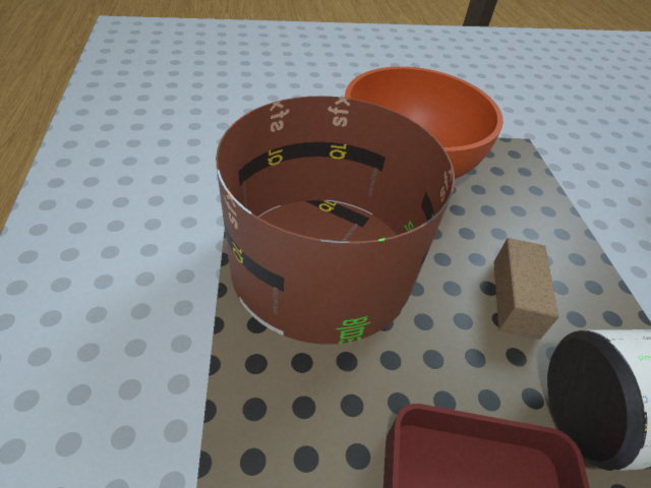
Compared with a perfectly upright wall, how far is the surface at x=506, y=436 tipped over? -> 0°
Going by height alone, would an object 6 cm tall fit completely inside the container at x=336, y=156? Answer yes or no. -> Yes
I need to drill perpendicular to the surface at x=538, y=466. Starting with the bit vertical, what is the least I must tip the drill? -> 0°
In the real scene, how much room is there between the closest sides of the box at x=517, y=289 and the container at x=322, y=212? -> 6 cm
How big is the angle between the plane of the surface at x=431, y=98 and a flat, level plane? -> 74°
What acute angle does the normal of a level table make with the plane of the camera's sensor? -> 47°
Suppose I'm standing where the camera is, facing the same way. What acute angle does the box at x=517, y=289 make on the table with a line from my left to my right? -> 78°
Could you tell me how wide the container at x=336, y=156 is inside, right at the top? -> 13 cm
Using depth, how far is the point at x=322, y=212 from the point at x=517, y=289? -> 15 cm
